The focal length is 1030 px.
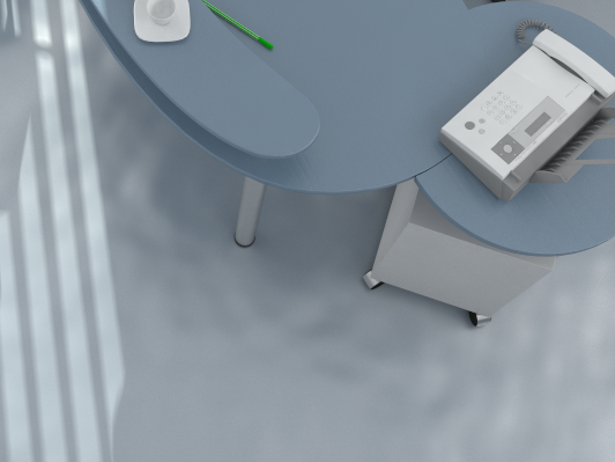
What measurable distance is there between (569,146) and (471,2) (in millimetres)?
1127

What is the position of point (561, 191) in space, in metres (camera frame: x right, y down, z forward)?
(0.56, -0.09, 2.30)

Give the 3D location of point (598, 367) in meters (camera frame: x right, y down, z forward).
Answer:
(0.83, 0.39, 2.99)

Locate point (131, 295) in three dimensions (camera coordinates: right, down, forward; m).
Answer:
(-0.50, 0.18, 2.89)

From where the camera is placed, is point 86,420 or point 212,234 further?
point 212,234

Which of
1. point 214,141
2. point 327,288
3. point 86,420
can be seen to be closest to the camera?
point 214,141

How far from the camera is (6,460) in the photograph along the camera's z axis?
8.97 ft

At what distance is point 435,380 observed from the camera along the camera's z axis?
2.93m

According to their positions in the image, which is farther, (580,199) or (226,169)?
(226,169)

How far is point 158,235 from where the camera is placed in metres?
2.95

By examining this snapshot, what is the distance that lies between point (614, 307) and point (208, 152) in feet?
4.68

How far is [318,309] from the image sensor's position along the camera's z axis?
9.66 feet

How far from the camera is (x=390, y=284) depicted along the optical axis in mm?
2915

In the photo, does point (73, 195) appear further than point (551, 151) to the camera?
Yes

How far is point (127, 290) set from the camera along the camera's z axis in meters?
2.90

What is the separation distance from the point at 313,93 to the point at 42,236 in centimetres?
104

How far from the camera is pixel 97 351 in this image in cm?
284

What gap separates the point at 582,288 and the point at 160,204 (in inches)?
49.5

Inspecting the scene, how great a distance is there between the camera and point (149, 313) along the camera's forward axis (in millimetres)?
2885

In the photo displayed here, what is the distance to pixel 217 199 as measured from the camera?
9.85 ft

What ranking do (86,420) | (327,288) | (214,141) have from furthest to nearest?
(327,288)
(86,420)
(214,141)

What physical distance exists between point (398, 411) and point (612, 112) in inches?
41.9

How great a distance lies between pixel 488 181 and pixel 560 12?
0.49 metres
